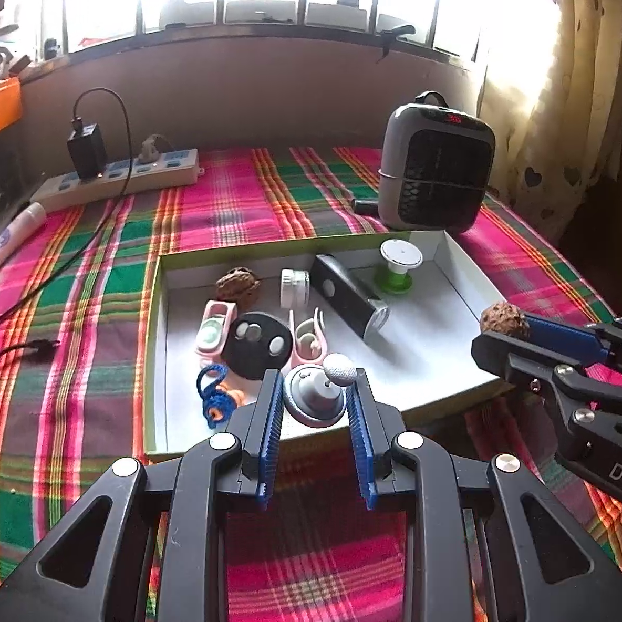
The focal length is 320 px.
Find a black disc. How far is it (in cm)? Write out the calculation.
Pixel: (256, 345)
Edge pixels: (245, 378), (270, 314)
Apparent size = √((270 - 245)² + (378 - 314)²) = 69 px
Actual size ≈ 4.1 cm
Depth = focal length · actual size / apparent size = 320 · 4.1 / 69 = 19.0 cm
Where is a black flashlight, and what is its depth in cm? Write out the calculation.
Pixel: (351, 293)
Edge pixels: (313, 261), (381, 329)
Apparent size = √((381 - 313)² + (329 - 261)²) = 96 px
Actual size ≈ 6.9 cm
Depth = focal length · actual size / apparent size = 320 · 6.9 / 96 = 23.0 cm
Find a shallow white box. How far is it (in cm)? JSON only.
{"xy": [464, 275], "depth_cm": 25.3}
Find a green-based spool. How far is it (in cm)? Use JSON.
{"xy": [398, 268], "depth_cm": 24.4}
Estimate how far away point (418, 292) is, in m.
0.260
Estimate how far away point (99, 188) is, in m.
0.335
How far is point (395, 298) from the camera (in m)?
0.251
